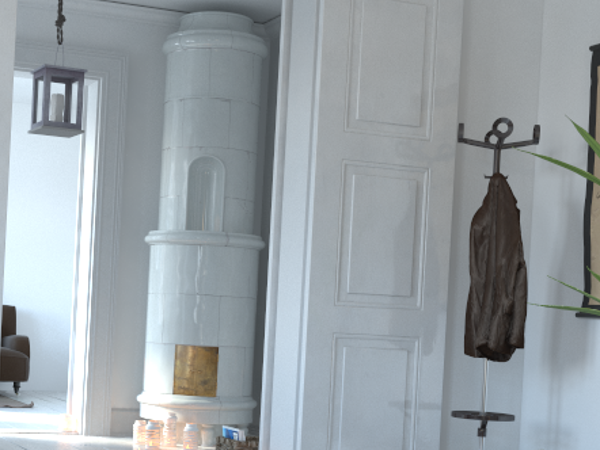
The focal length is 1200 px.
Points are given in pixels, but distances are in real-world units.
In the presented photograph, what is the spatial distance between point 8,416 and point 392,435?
4348 mm

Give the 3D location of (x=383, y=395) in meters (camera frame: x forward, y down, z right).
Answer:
(5.10, 0.72, 0.35)

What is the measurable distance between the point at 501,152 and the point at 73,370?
3620mm

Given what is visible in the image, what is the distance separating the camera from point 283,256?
522 centimetres

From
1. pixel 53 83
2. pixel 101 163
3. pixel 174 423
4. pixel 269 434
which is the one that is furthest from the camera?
pixel 101 163

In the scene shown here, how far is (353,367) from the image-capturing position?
5.04 meters

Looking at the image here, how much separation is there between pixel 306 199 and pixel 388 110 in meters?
0.51

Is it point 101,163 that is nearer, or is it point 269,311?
point 269,311

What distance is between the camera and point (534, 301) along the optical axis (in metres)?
5.51

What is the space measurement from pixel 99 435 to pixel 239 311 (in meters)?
1.24

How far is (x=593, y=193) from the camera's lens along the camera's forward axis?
5190 millimetres

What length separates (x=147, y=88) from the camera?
26.3ft

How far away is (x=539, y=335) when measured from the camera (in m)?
5.46

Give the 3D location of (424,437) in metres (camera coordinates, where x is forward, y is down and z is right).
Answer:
(5.18, 0.91, 0.53)

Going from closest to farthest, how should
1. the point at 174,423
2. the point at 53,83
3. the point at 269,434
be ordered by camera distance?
the point at 269,434
the point at 53,83
the point at 174,423

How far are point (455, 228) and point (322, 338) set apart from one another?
84 centimetres

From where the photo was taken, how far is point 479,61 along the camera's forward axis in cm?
549

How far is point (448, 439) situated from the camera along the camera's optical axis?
17.5 feet

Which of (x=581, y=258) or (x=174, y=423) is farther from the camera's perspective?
(x=174, y=423)

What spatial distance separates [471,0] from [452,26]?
0.74ft

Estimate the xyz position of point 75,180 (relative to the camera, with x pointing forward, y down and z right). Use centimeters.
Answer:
(1183, -44, -222)

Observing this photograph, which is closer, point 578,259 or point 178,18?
point 578,259

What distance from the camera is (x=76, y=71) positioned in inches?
238
